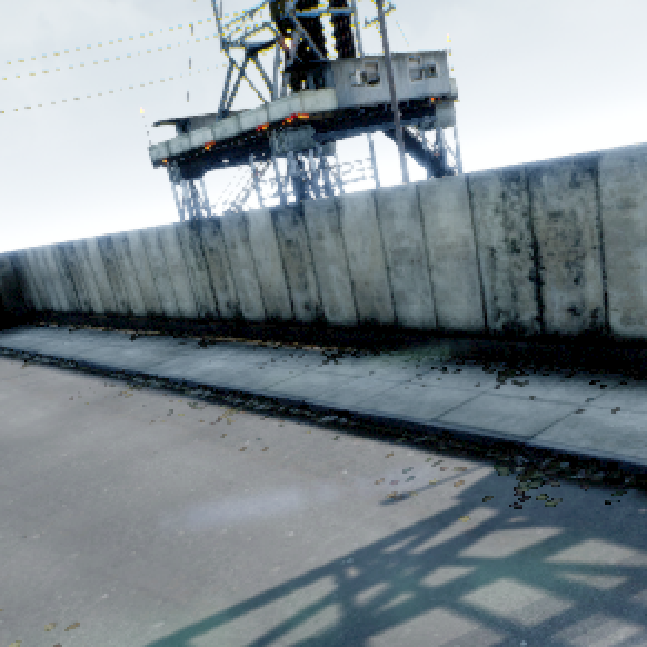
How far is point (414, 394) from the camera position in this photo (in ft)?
40.8

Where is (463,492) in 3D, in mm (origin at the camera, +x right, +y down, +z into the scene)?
(1784, 2169, 8775)

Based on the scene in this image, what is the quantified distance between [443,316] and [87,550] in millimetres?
8031

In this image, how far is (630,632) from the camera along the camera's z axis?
563cm

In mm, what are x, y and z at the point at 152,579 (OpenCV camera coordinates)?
(-2033, 3061, 8160)

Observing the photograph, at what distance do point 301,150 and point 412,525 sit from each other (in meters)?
24.6

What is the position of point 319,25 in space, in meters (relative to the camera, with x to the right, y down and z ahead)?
(-0.16, -14.84, 38.81)

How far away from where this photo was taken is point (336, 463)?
1055 cm

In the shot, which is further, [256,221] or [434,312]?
[256,221]

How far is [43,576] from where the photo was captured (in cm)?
879

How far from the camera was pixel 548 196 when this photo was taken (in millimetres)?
11748

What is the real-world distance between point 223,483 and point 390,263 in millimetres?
6331

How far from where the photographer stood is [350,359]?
15811mm

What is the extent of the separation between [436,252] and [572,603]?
28.3 feet

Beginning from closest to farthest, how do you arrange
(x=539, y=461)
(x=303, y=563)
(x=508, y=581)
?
(x=508, y=581)
(x=303, y=563)
(x=539, y=461)

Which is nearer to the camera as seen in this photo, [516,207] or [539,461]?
[539,461]

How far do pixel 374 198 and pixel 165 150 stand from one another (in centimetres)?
2562

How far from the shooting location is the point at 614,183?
35.5 ft

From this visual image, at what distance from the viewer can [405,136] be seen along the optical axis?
41.5 meters

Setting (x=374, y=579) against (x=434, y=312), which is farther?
(x=434, y=312)

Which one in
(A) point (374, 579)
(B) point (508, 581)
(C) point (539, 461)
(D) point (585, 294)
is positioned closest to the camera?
(B) point (508, 581)

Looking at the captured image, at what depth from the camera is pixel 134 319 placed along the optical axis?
84.5 ft

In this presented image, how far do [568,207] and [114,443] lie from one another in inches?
365
